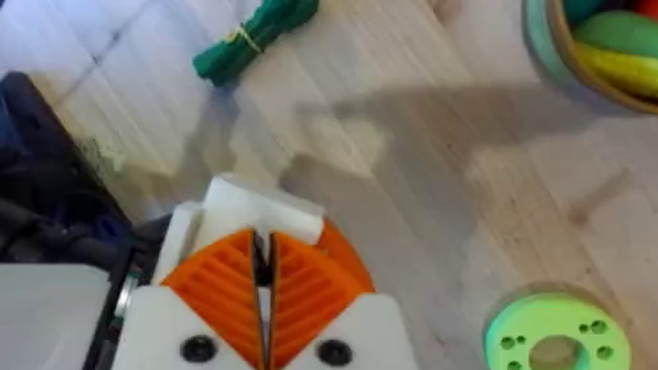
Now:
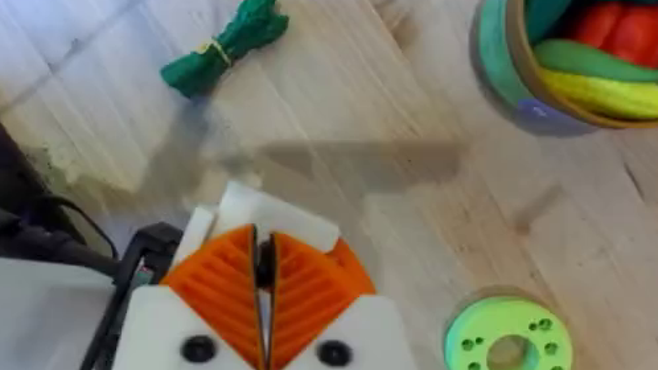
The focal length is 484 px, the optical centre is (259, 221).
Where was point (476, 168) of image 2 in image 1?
[525, 154]
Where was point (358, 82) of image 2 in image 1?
[394, 63]
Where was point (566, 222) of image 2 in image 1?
[632, 214]
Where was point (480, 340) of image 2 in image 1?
[522, 339]
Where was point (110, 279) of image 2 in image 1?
[107, 277]
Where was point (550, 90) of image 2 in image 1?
[589, 74]
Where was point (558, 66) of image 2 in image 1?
[607, 45]
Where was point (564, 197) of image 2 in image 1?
[632, 186]
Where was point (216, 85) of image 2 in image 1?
[246, 72]
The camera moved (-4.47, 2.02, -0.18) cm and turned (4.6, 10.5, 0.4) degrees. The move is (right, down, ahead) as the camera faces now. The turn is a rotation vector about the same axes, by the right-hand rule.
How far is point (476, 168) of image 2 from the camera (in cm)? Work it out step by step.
Match in image 1: (525, 154)
Lens distortion: small
Corrected for the turn = (525, 154) rotated by (-4.6, -10.5, -0.4) degrees = (417, 196)
Disparity in x = 417 − 476 = -59 px
Pixels from centre = 417 − 259 = 158 px
Depth = (focal length × move right − pixels from centre × move ahead) ÷ disparity = (484 × (-4.47) − 158 × (-0.18)) ÷ (-59) = (-2163.48 − (-28.44)) ÷ (-59) = -2135.04 ÷ (-59) = 36.2 cm
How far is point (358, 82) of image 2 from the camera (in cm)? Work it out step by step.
Match in image 1: (394, 63)
Lens distortion: small
Corrected for the turn = (394, 63) rotated by (-4.6, -10.5, -0.4) degrees = (299, 109)
Disparity in x = 299 − 358 = -59 px
Pixels from centre = 299 − 259 = 40 px
Depth = (focal length × move right − pixels from centre × move ahead) ÷ disparity = (484 × (-4.47) − 40 × (-0.18)) ÷ (-59) = (-2163.48 − (-7.2)) ÷ (-59) = -2156.28 ÷ (-59) = 36.5 cm
